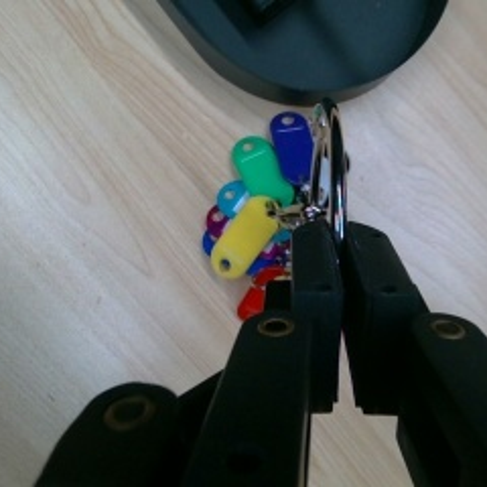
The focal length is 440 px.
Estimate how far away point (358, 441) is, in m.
0.261
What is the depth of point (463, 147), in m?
0.267
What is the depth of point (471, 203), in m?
0.269
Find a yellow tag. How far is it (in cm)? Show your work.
Pixel: (250, 230)
Edges: (217, 274), (267, 208)
Apparent span = √((267 - 217)² + (274 - 208)²) = 83 px
Physical span ≈ 4.3 cm
Depth = focal length · physical span / apparent span = 440 · 4.3 / 83 = 22.8 cm
